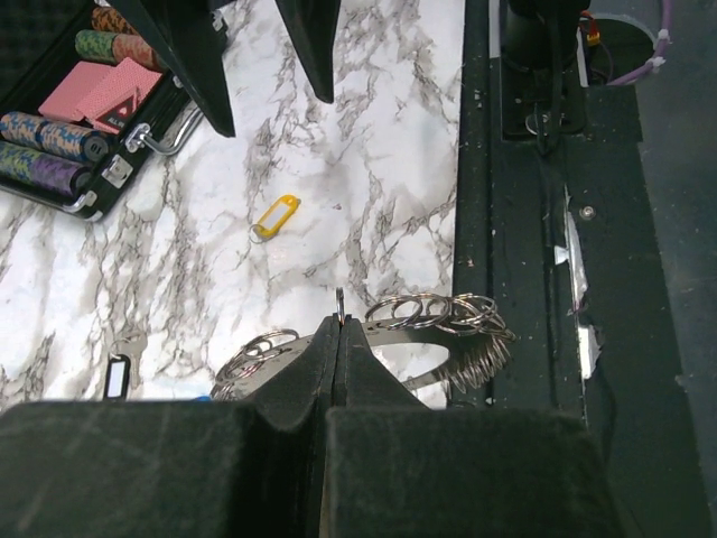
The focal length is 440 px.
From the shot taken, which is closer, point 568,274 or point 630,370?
point 630,370

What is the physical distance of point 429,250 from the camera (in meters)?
0.371

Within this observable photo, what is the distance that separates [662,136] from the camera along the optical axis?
0.367 meters

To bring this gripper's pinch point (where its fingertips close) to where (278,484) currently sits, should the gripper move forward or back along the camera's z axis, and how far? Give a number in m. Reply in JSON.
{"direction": "back", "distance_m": 0.095}

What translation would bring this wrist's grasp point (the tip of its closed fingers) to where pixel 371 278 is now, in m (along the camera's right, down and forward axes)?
(0.015, -0.015, 0.223)

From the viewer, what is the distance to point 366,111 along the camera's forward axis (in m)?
0.455

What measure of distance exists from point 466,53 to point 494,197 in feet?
0.614

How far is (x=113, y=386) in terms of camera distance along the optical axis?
1.243ft

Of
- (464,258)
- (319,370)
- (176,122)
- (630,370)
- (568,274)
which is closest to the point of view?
(319,370)

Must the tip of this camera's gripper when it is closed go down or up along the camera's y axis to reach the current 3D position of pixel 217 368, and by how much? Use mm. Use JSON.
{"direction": "down", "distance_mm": 60}

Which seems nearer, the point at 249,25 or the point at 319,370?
the point at 319,370

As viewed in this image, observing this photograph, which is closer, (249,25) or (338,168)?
(338,168)

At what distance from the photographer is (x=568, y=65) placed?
409mm

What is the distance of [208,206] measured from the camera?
44.7 cm

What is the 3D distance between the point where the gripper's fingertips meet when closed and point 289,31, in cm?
15.0

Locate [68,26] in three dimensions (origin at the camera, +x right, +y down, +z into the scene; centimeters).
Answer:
(-39.3, -33.3, 58.3)

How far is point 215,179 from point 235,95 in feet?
0.398

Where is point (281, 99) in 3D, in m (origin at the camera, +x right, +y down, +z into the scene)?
(-0.090, -0.197, 0.492)

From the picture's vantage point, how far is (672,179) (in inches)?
13.73

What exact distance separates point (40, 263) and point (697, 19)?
0.700 m

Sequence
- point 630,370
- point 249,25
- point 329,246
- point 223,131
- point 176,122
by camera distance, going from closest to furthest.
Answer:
point 223,131
point 630,370
point 329,246
point 176,122
point 249,25

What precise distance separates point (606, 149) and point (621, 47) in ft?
0.423

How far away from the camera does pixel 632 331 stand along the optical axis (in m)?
0.307

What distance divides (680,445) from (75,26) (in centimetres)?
79.7

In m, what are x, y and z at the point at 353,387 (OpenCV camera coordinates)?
(-0.002, 0.022, 0.087)

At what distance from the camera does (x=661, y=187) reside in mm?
348

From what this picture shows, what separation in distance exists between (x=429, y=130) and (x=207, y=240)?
0.792 ft
